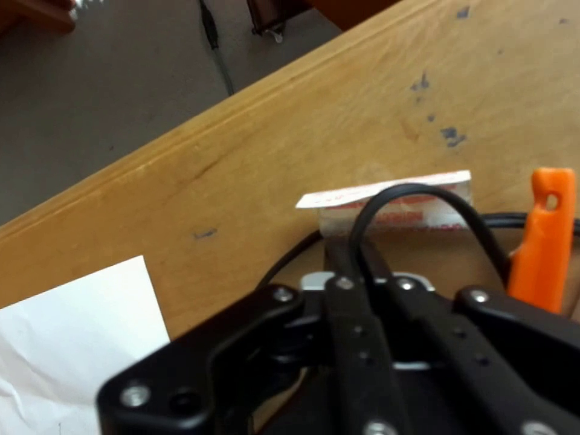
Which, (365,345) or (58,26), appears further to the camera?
(58,26)

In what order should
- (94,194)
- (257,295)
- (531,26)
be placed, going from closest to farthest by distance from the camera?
1. (257,295)
2. (531,26)
3. (94,194)

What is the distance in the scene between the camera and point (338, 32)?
38.23 inches

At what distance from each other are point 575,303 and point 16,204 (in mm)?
1531

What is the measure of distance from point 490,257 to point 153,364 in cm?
13.4

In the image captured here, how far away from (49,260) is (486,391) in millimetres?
275

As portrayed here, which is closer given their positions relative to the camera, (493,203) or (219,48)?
(493,203)

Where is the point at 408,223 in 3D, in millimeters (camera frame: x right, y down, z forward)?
(48, 2, 185)

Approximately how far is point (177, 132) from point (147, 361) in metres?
0.17

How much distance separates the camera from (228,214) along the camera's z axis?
0.757 ft

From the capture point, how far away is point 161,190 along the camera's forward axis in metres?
0.24

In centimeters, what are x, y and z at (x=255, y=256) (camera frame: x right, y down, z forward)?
(-1.8, 2.0, 22.7)

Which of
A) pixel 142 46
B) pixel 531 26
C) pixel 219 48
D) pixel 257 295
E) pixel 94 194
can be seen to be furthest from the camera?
pixel 142 46

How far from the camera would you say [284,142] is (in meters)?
0.22

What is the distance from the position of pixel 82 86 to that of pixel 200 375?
4.426ft

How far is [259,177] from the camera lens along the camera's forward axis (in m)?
0.22

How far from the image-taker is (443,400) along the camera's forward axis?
8.8 cm

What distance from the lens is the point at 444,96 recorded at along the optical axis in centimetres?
19.1

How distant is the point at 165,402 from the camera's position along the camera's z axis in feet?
0.27

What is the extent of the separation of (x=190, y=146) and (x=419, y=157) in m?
0.12

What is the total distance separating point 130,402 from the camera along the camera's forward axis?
0.268 feet

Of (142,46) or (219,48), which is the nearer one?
(219,48)

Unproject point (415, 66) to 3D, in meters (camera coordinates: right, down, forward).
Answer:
(0.054, -0.065, 0.194)
